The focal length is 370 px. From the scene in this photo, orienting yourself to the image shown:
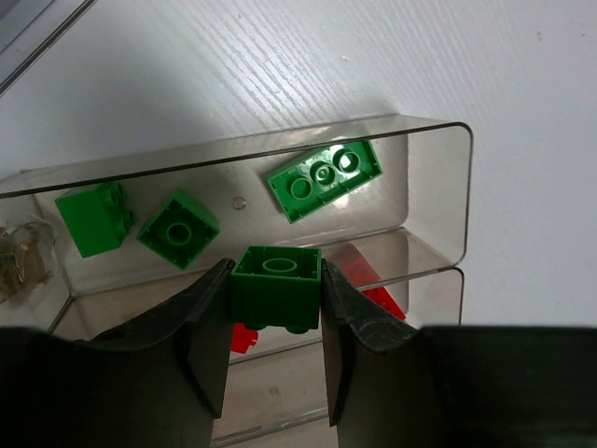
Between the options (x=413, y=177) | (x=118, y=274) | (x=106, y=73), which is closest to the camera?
(x=106, y=73)

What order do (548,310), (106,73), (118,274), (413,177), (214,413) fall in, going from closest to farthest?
(214,413) < (106,73) < (118,274) < (413,177) < (548,310)

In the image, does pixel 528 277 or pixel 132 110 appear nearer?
pixel 132 110

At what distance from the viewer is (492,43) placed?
223 millimetres

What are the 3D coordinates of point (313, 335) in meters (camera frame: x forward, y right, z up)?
(0.272, 0.017, -0.080)

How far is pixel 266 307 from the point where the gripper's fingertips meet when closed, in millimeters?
26

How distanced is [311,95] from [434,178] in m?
0.102

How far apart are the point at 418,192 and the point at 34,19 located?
0.769 feet

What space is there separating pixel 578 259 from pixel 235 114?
1.003ft

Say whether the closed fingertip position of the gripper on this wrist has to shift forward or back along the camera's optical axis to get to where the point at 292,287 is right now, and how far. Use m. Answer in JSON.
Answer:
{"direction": "back", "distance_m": 0.026}

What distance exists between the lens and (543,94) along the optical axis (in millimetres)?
243

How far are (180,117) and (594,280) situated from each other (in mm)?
365

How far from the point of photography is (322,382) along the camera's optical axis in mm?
291

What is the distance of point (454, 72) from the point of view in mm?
225

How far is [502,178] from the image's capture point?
26.0cm

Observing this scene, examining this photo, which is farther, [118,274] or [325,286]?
[118,274]

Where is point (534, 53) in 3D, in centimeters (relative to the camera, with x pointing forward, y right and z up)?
(23.1, 15.6, 11.1)

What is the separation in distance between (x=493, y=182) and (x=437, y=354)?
0.262 meters

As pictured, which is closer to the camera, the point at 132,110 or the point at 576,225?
the point at 132,110

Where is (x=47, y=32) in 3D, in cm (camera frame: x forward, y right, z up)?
(17.5, -11.8, 9.4)

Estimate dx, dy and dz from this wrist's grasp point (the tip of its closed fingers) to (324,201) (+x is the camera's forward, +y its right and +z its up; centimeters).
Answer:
(7.1, 2.5, 3.3)

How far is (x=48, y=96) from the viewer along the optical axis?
0.183 m

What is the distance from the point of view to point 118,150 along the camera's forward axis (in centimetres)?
19.8

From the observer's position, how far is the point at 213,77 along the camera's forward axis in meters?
0.196

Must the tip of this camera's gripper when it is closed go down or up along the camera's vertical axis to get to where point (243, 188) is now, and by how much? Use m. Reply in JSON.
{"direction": "up", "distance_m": 0.040}

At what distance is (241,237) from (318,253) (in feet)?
0.304

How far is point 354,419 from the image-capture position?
0.066m
